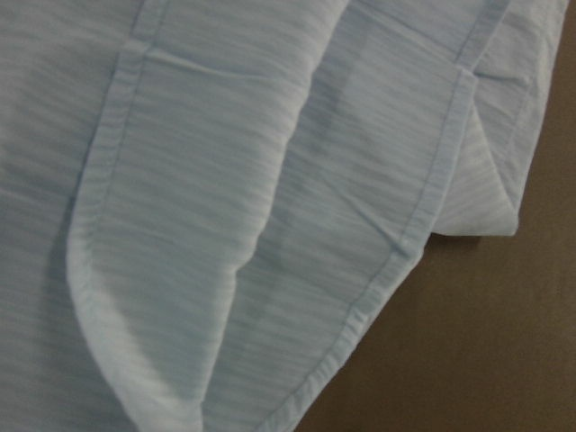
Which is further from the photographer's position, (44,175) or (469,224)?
(469,224)

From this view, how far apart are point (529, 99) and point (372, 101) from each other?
3.06 inches

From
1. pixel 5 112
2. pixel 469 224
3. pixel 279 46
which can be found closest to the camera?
pixel 5 112

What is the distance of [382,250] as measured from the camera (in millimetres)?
165

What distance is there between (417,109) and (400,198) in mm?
38

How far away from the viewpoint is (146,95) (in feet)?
0.472

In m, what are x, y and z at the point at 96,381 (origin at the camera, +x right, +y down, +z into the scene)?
(-0.064, 0.056, 0.139)

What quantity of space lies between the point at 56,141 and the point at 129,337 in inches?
2.72

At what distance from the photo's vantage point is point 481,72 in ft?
0.594

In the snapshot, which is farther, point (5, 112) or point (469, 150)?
point (469, 150)

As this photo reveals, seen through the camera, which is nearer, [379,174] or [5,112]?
[5,112]

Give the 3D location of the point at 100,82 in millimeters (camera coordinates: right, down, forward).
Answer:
(-64, -45, 140)

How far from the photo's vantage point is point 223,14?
0.152 m

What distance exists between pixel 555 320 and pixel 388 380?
0.295 ft

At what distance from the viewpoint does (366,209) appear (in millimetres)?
164

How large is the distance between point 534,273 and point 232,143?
15.0 centimetres

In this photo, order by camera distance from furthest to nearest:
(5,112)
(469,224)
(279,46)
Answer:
(469,224) > (279,46) > (5,112)

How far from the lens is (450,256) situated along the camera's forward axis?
0.181 m

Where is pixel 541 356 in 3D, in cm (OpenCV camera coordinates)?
(11.8, 6.7, 19.5)

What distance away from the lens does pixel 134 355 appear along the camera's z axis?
142 millimetres

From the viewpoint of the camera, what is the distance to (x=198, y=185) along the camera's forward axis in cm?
14.6

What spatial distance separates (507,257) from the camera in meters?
0.188
